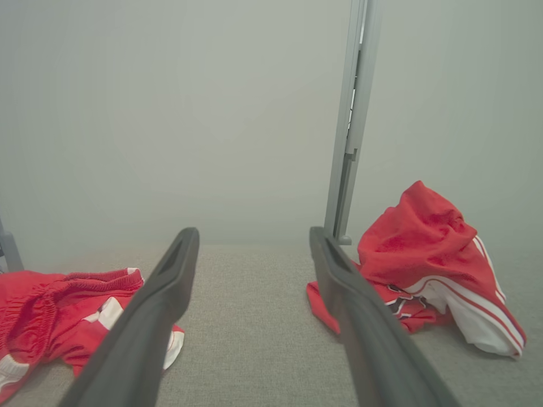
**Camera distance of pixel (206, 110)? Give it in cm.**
70.4 cm

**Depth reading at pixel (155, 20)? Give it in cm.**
63.5 cm

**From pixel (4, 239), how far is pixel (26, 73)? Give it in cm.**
49.5 cm

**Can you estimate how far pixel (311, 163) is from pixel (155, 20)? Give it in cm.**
50.6 cm

